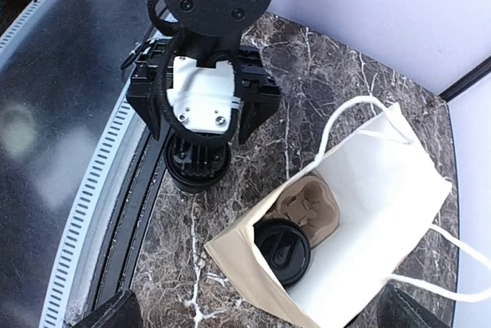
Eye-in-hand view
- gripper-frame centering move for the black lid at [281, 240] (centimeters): right by 2.4, down by 13.5
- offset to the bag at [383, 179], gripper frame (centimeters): right by 15.5, down by 7.8, forward by 23.7
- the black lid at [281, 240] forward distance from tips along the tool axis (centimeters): 19.5
